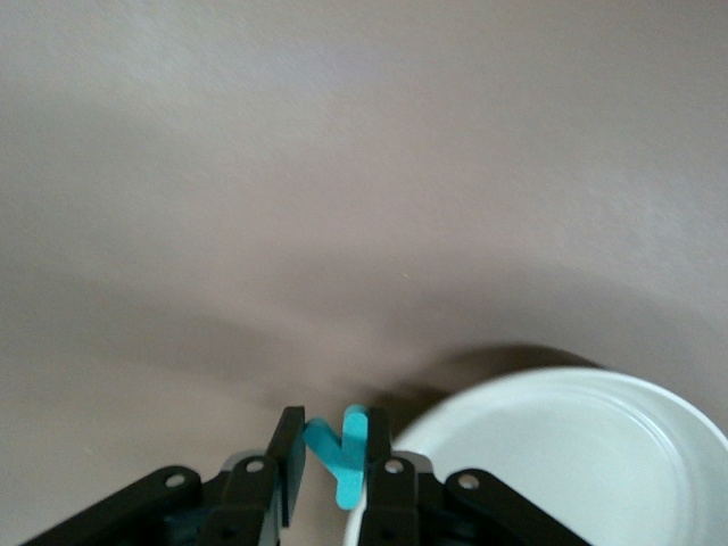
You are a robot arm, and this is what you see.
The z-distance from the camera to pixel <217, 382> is 0.218 m.
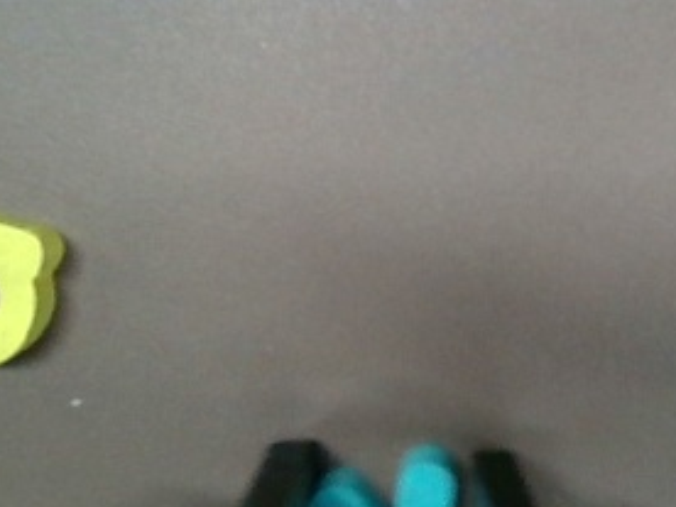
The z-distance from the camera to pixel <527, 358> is 0.154 m.
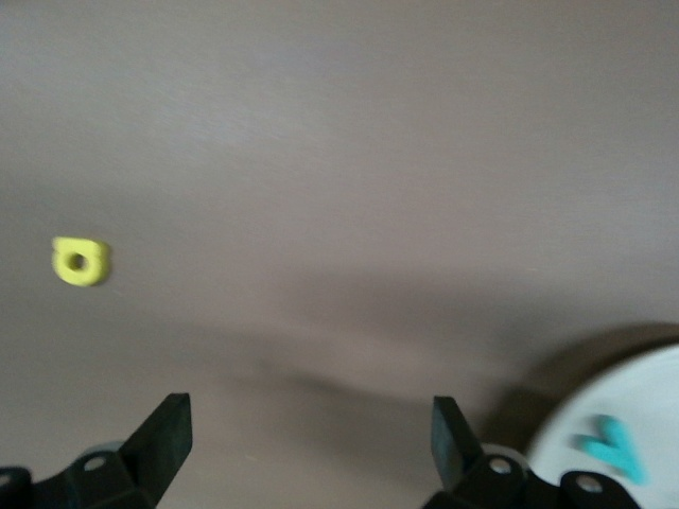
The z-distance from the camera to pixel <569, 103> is 0.202 m.
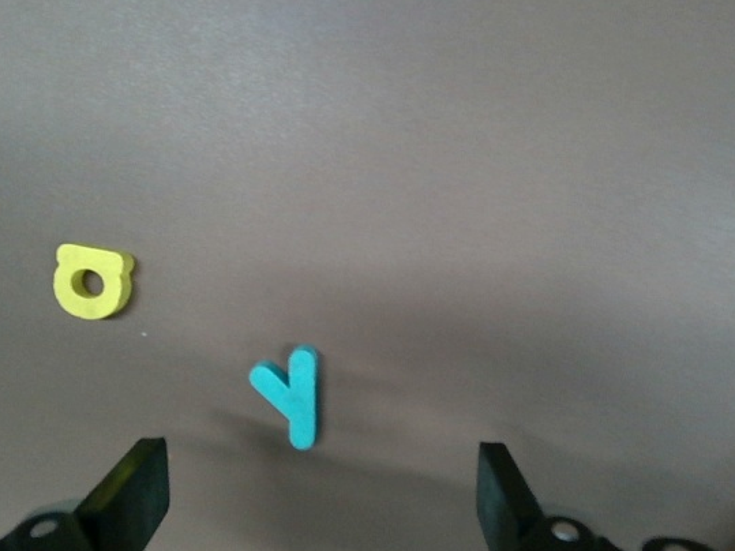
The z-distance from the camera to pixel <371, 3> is 0.169 m.
